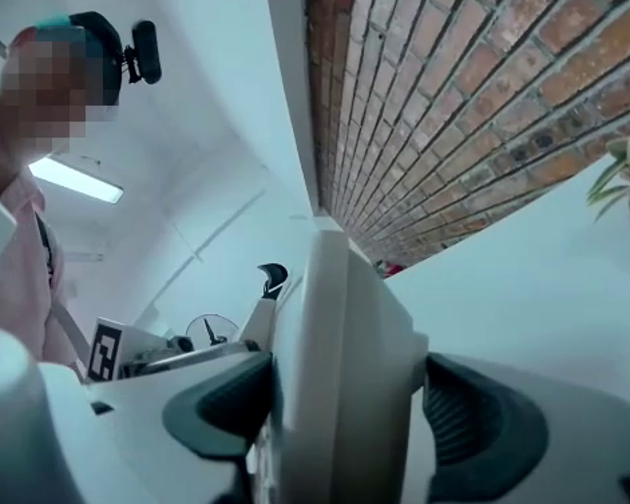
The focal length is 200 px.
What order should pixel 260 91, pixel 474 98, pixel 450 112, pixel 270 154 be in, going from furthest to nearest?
pixel 270 154, pixel 260 91, pixel 450 112, pixel 474 98

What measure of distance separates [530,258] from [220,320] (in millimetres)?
2506

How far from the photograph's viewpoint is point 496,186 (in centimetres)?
34.3

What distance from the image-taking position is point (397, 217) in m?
0.914

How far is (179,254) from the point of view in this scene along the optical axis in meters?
2.486

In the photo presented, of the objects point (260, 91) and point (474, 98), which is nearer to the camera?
point (474, 98)

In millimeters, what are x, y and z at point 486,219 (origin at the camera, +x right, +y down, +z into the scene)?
(467, -92, 436)

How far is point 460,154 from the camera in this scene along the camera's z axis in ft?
1.248

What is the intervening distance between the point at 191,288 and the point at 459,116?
291.9 cm

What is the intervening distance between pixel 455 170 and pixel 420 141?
126mm

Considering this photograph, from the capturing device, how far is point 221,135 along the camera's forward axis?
2.486 m

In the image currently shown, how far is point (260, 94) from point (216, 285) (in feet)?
7.184

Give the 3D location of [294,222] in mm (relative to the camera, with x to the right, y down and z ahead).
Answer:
(-245, -355, 2438)

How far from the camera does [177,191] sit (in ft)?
8.456

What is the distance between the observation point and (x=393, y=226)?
3.344ft

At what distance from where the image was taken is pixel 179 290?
2.429 meters

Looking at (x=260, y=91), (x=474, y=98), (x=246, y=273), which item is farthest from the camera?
(x=246, y=273)

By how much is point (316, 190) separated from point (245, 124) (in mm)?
863

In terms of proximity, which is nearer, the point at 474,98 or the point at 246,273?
the point at 474,98

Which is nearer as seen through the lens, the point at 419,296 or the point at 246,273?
the point at 419,296

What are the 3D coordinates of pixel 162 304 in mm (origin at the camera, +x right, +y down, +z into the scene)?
(-2081, 688, 2421)

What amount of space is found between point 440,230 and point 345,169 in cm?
59.7

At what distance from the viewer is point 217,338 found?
2.056m
